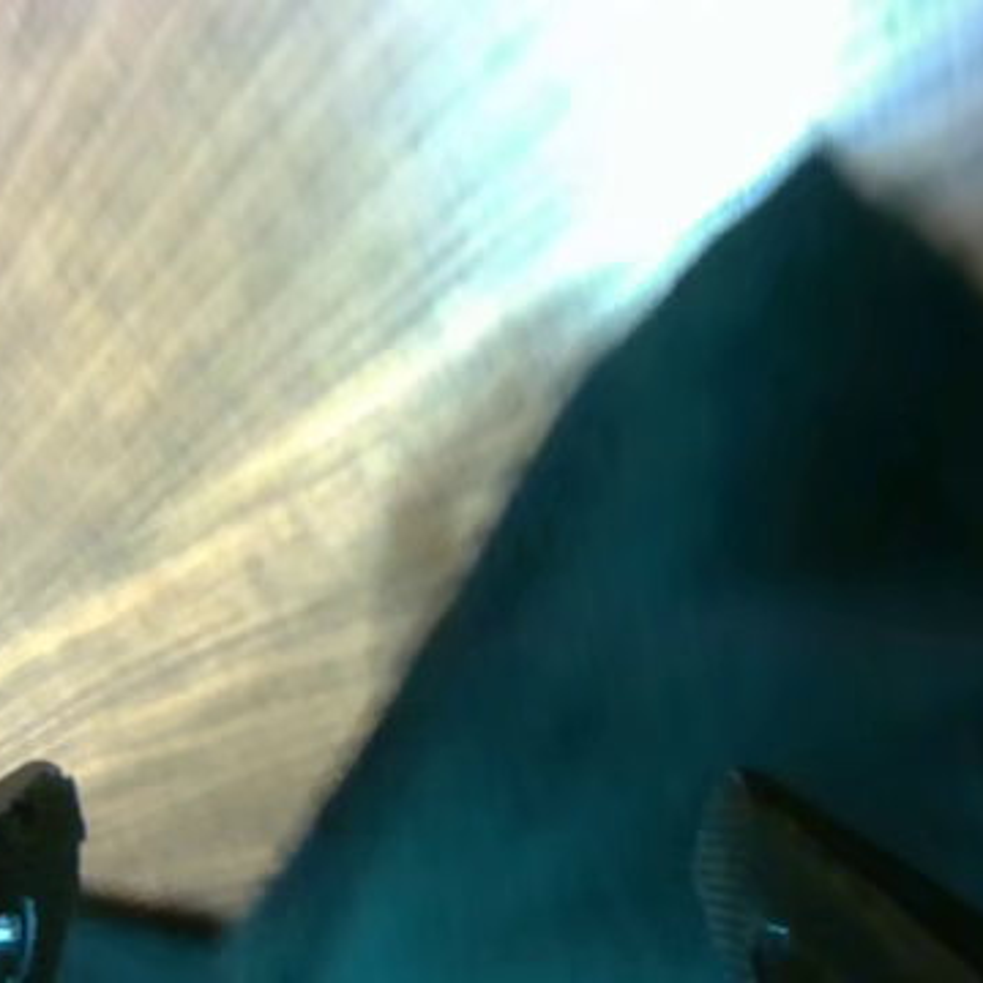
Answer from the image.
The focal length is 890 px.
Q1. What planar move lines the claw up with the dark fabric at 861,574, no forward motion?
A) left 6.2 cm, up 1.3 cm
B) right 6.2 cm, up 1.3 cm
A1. B

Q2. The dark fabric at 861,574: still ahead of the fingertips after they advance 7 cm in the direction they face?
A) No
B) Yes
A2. A

